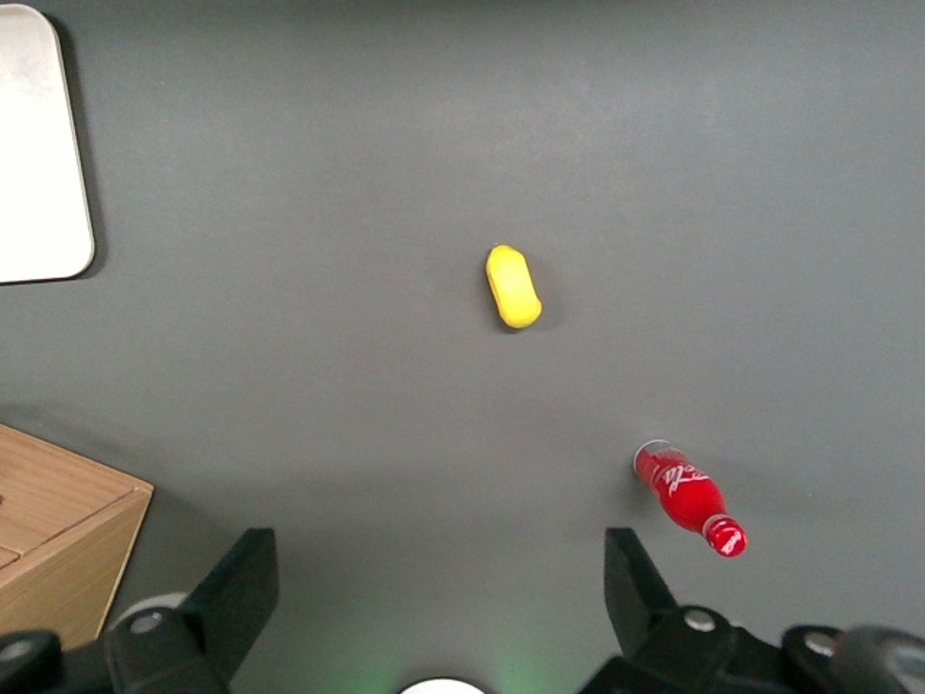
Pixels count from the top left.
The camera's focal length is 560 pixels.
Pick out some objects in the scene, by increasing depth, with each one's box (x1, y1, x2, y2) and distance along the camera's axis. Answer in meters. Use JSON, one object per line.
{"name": "red soda bottle", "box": [633, 440, 747, 558], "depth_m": 0.499}
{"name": "wooden box", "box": [0, 425, 153, 648], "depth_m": 0.516}
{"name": "yellow oblong object", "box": [486, 244, 542, 330], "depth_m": 0.546}
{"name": "white rectangular tray", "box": [0, 4, 94, 282], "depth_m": 0.575}

